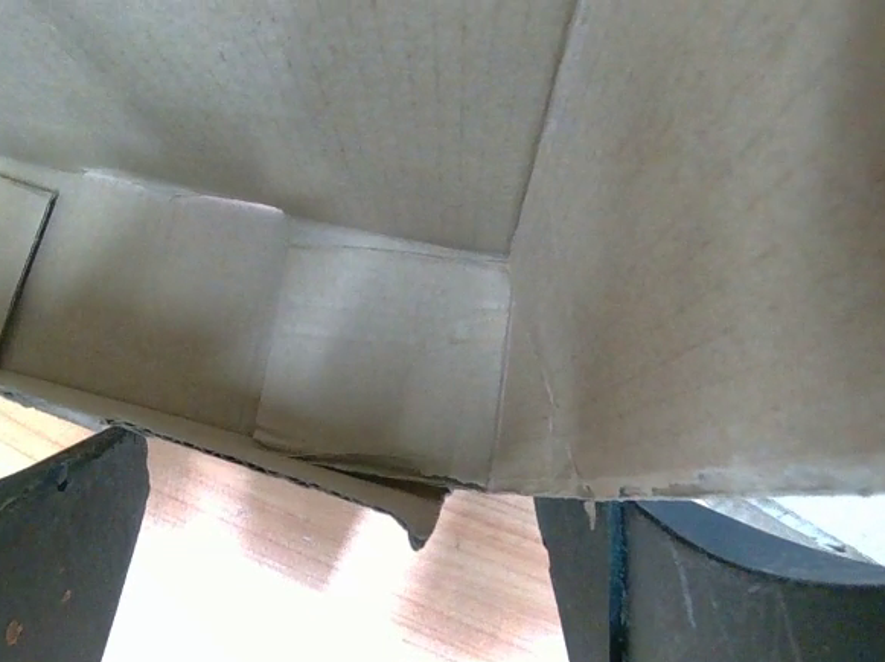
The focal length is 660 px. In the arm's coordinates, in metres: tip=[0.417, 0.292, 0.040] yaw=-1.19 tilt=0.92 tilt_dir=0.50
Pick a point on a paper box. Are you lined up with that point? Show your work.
Paper box: at (390, 338)
Going straight down, the gripper lands at: (349, 435)
Error right in the picture ≈ 0.010 m
Error up in the picture ≈ 0.024 m
Picture right, in the arm's axes = (cos(yaw), sin(yaw)) = (cos(-1.19), sin(-1.19)) = (0.372, -0.928)
Picture up, in the arm's axes = (-sin(yaw), cos(yaw)) = (0.928, 0.372)
Move = error right · picture right + error up · picture up = 0.010 · (0.372, -0.928) + 0.024 · (0.928, 0.372) = (0.026, 0.000) m
Goal = tip + move = (0.417, 0.292) + (0.026, 0.000) = (0.443, 0.292) m
Distance to move = √(0.026² + 0.000²) = 0.026 m
Lined up (within 0.02 m)? 0.026 ≥ 0.02, so no
